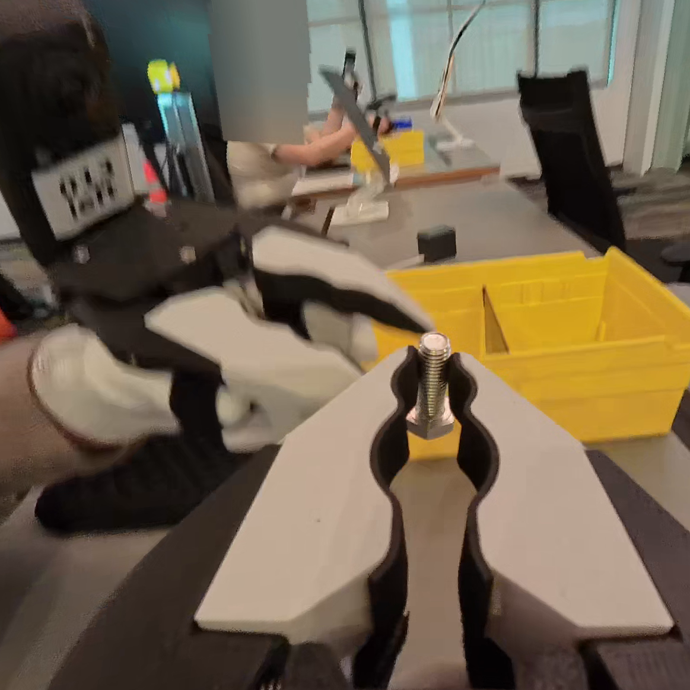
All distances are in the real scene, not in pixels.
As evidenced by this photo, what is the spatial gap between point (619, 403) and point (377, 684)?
26.7 cm

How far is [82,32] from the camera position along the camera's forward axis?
0.609 ft

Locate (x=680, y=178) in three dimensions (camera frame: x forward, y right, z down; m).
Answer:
(4.081, 3.095, -1.528)

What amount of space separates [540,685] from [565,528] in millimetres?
26

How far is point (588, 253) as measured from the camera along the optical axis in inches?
35.26

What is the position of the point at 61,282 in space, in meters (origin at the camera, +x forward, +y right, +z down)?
(0.213, -0.104, -0.022)

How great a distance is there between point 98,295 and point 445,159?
78.82 inches

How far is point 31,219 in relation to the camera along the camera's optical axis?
216mm

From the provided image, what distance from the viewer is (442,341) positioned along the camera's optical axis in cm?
13.7

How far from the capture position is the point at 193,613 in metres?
0.07

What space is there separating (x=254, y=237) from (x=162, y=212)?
4.5 centimetres

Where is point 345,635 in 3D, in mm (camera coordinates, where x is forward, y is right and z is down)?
(65, 0, 42)

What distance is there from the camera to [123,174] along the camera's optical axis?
0.763 ft

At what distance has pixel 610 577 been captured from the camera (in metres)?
0.06

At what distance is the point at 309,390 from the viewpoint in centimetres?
16.8

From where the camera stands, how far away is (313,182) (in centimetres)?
196.0
